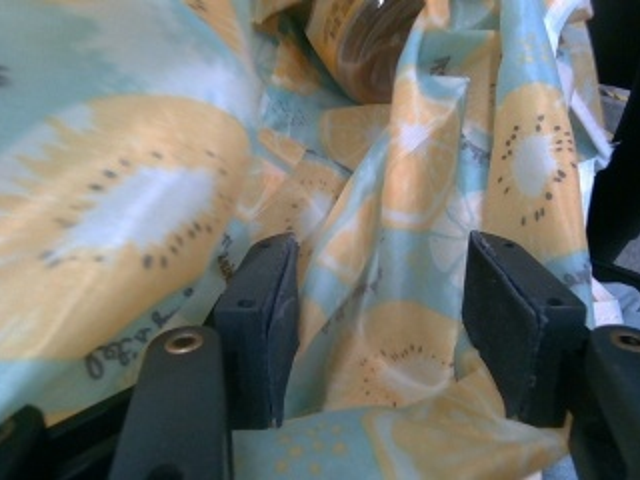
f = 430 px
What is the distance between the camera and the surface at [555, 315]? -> 6.8 cm
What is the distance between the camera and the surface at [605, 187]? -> 38.0 cm
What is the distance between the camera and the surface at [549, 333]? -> 6.8 cm
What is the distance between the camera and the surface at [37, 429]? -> 5.6 cm
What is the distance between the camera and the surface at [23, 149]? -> 6.4 cm
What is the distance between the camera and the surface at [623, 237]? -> 41.3 cm
